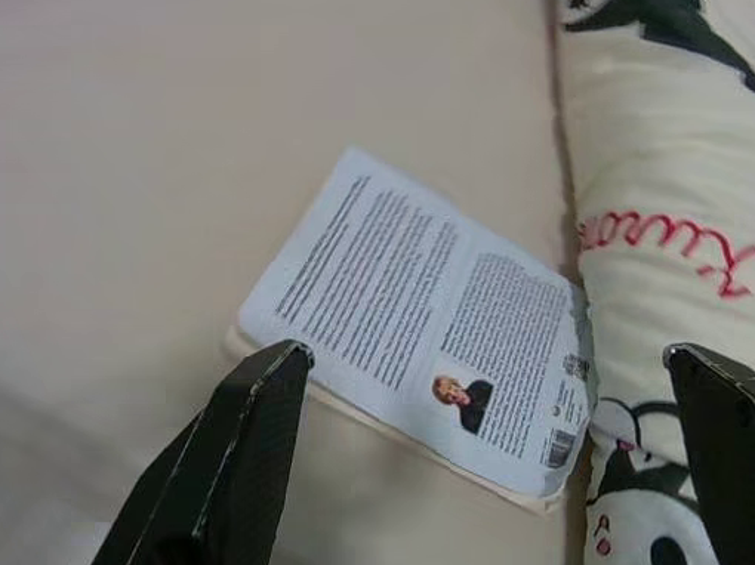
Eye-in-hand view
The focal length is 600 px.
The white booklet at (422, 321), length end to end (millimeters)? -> 174 millimeters
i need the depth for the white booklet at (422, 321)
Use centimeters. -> 29.5 centimeters
